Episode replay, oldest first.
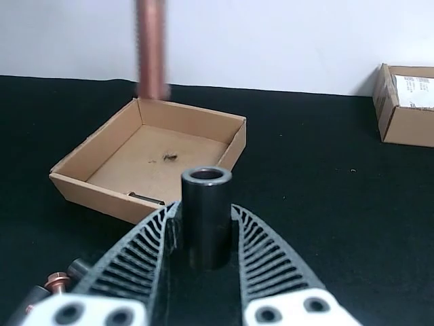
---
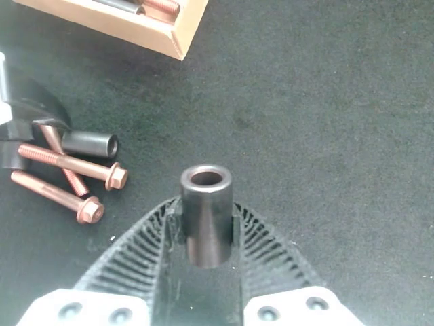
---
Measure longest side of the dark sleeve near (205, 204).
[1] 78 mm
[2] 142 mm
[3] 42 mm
[3]
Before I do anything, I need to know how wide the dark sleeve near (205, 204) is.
20 mm.
